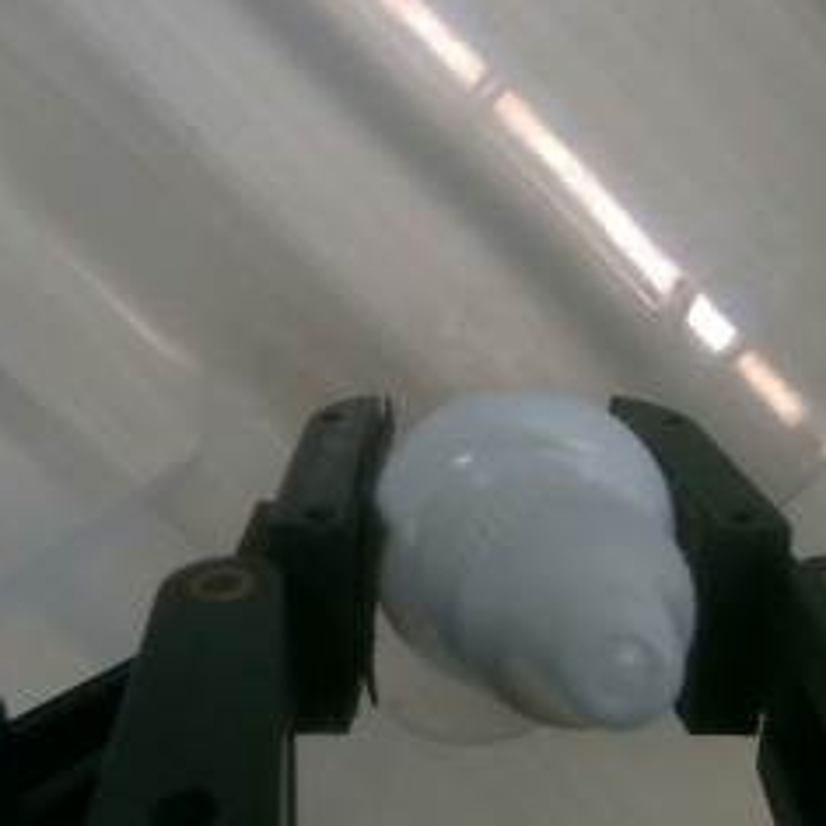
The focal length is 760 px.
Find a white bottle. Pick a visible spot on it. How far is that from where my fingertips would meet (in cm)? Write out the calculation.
Where the fingertips would meet: at (482, 450), depth: about 11.2 cm
White bottle: at (530, 565), depth: about 6.5 cm
Ahead = object depth - fingertip depth = 6.5 - 11.2 = -4.7 cm
Right of the fingertips: about 0.0 cm
Down from the fingertips: about 0.7 cm
Straight-line distance = sqrt(ahead^2 + right^2 + down^2) = sqrt((-4.7)^2 + 0.0^2 + 0.7^2) = 4.8 cm
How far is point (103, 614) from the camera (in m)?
0.163
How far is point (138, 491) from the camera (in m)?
0.158
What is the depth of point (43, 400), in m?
0.155
